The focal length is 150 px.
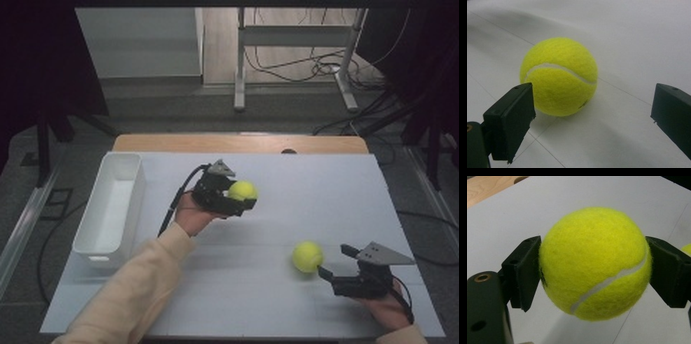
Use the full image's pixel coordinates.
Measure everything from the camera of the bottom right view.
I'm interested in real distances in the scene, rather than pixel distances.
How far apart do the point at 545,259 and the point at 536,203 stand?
24.3cm

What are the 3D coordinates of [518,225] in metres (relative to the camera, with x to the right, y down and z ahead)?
(-0.098, -0.055, 0.247)

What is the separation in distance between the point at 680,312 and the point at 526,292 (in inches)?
8.53

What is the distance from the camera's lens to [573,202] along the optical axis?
292 mm

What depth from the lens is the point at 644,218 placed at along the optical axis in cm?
29.6

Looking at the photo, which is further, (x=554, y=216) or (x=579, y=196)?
(x=579, y=196)

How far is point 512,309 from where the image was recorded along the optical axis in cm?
17.9

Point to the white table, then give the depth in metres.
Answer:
[486,228], 0.238 metres

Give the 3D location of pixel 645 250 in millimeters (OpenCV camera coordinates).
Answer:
(30, -4, 67)

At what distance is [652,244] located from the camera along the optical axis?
0.09 meters

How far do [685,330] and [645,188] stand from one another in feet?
1.00

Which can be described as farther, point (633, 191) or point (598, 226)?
point (633, 191)

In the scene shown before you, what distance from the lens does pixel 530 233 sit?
0.791 feet

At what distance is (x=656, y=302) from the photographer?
0.21 meters

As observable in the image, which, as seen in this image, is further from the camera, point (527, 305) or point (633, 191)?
point (633, 191)

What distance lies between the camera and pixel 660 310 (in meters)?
0.20

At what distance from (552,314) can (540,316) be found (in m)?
0.01

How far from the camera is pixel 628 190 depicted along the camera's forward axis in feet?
1.11
